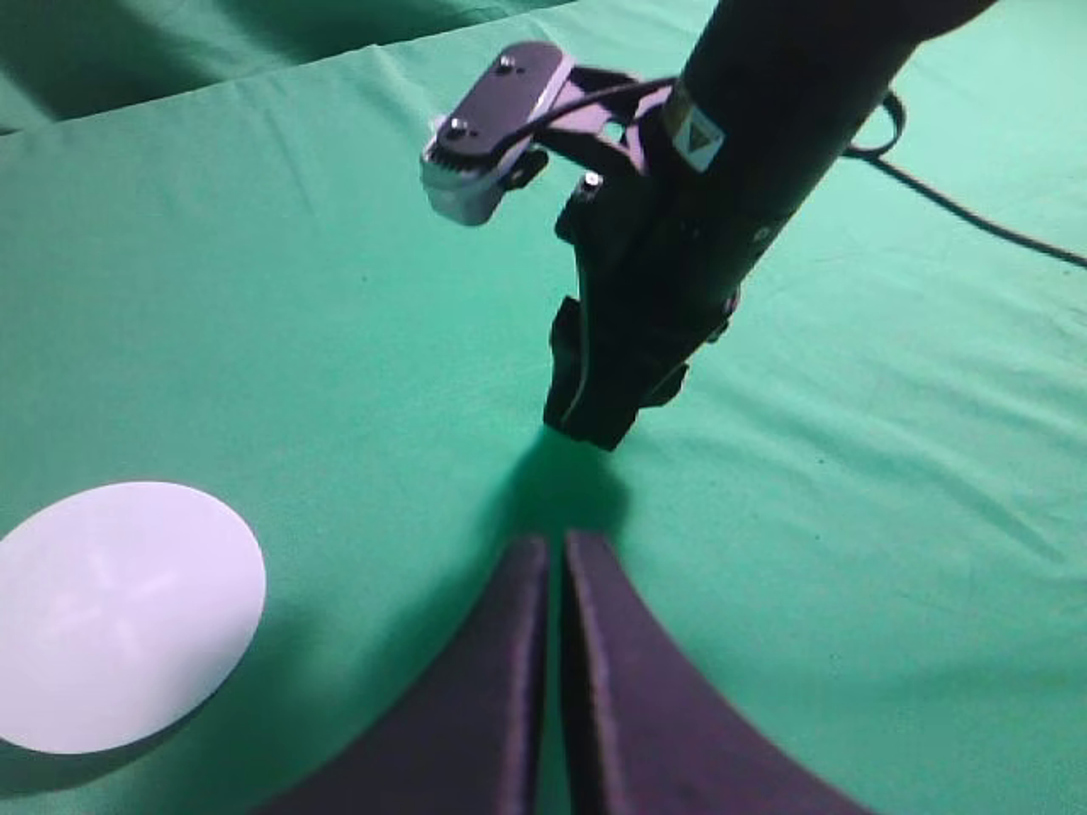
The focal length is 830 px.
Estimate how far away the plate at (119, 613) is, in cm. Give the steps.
True size ≈ 11.8 cm
Edge pixels: (133, 483), (133, 751)
Size in pixels = 751 − 483 = 268 px
Depth = focal length × true size / size in pixels = 830 × 11.8 / 268 = 36.5 cm
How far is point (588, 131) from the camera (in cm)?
25.9
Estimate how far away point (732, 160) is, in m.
0.24
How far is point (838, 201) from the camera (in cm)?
51.8
